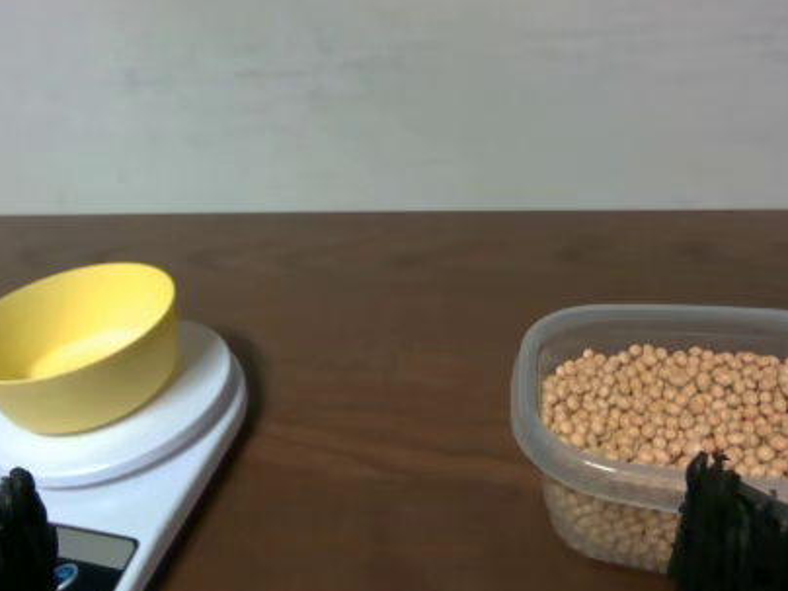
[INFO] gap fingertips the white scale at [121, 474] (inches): 9.6
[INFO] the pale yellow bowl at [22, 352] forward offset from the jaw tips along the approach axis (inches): 9.9
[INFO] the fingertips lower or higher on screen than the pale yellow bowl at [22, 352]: lower
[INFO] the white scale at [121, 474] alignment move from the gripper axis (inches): 4.5 left / 5.1 down
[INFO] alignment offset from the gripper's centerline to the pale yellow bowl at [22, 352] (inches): 7.6 left / 4.0 down
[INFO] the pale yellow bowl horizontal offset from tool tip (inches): 7.6 left
